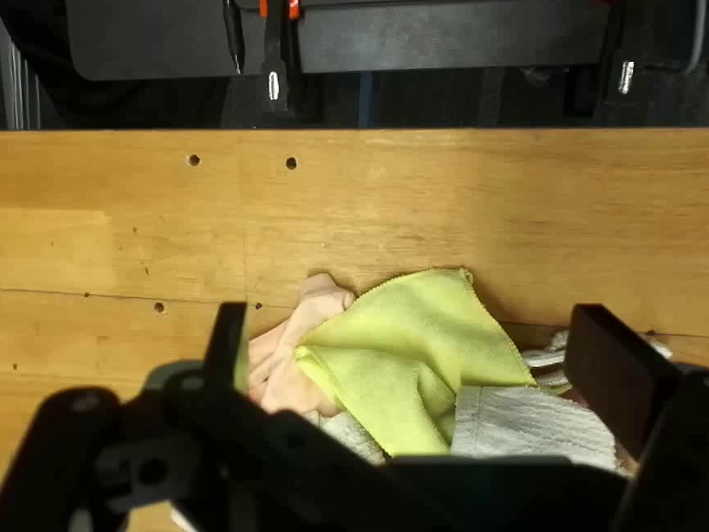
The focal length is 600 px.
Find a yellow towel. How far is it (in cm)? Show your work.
Position in the image: (418, 343)
Edges: (350, 412), (489, 315)
Apparent size = sqrt((489 - 350)^2 + (412 - 315)^2) = 169 px
Real size: about 11.8 cm
Depth = focal length * real size / apparent size = 600 * 11.8 / 169 = 41.9 cm
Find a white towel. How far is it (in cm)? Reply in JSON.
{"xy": [523, 423], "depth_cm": 37.1}
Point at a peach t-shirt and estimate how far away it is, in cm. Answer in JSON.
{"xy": [286, 382], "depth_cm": 45.1}
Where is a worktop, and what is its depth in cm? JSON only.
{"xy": [18, 238], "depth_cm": 53.8}
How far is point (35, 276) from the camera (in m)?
0.543
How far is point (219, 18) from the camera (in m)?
0.454
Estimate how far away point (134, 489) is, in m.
0.112
